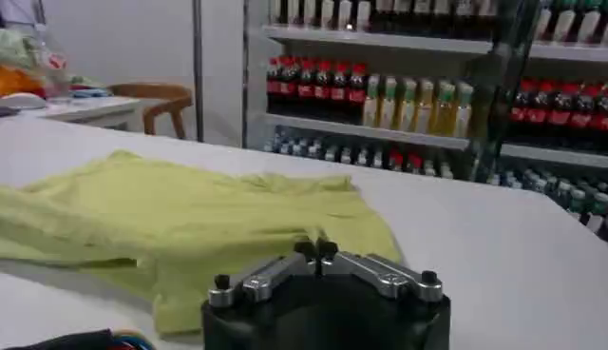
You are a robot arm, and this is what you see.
What's the distance to the spot at x=32, y=230 from the camera position, in inches? Tell me briefly.
About 12.2 in.
Estimate the distance from the camera to the spot at x=9, y=119. Give it in inches. Tell me briefly.
I'd say 30.6 in.
The spot at x=335, y=172 — depth, in inches? Tell me briefly.
I'd estimate 23.4 in.
Give the depth of the spot at x=593, y=166 relative to the camera. Give it in inches. Tell me briefly.
Its depth is about 51.8 in.
Work out how far the spot at x=352, y=215 is from the camera's viewpoint. Give it in inches. Tell me briefly.
17.2 in from the camera.
